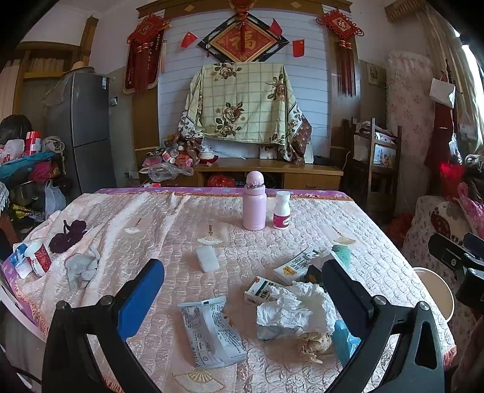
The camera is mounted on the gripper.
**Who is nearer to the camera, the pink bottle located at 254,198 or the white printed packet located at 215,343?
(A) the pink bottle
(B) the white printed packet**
(B)

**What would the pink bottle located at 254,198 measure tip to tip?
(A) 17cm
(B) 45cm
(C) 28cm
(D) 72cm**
(A)

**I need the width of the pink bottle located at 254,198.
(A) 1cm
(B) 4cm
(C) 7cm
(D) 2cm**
(C)

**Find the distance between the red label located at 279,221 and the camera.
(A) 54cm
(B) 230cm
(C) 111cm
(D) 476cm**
(A)

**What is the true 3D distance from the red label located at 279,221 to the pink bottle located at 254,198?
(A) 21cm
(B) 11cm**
(B)

